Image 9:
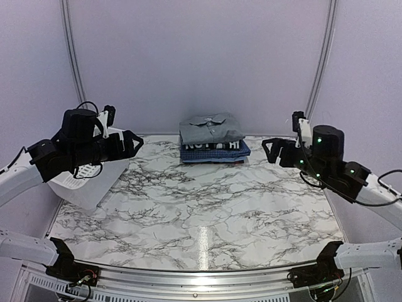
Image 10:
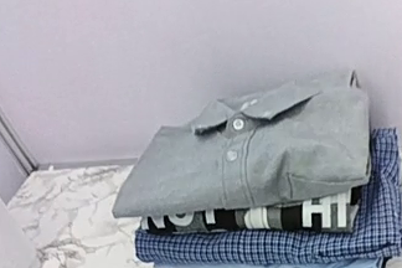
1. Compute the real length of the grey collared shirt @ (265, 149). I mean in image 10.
10.9 inches
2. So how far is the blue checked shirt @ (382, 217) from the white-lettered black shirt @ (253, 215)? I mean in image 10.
5.0 inches
